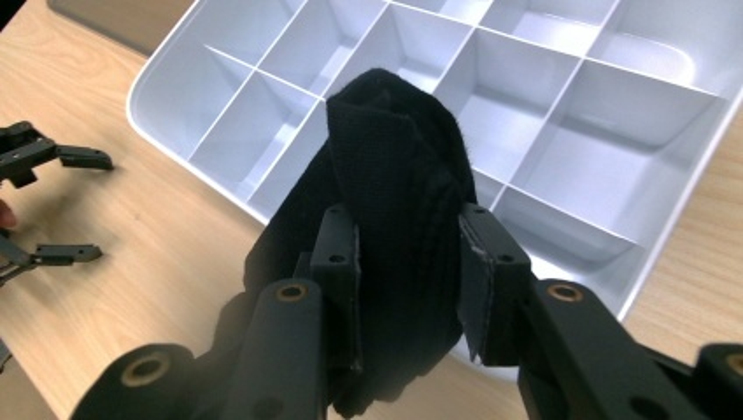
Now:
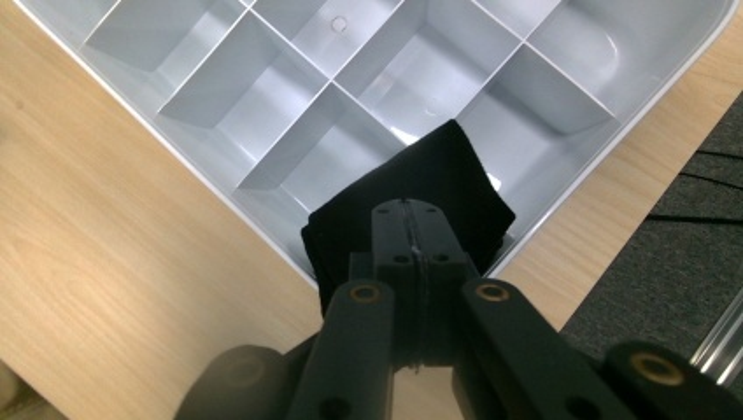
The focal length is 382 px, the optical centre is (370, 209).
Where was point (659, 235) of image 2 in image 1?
out of view
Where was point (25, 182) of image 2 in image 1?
[134, 283]
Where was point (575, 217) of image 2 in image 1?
[702, 253]
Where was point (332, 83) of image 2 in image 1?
hidden
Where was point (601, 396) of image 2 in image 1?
on the gripper
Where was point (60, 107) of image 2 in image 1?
[167, 214]
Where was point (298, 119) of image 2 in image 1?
hidden
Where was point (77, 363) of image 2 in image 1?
out of view
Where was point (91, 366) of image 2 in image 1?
out of view
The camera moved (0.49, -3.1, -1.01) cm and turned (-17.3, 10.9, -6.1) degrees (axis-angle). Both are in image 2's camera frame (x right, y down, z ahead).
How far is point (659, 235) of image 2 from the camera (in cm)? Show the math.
Match in image 1: out of view, so can't triangulate
Depth ≈ 85.5 cm
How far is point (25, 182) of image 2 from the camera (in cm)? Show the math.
Match in image 1: (134, 283)
Lens distortion: small
With the camera's turn undone = (134, 283) rotated by (17.3, -10.9, 6.1) degrees = (18, 135)
Disparity in y = 135 − 182 = -47 px
Pixels from centre = 135 − 209 = -74 px
Depth = (focal length × move down − pixels from centre × move ahead) / disparity = (382 × (-3.1) − (-74) × (-1.01)) / (-47) = (-1184.2 − 74.74) / (-47) = -1258.94 / (-47) = 26.8 cm
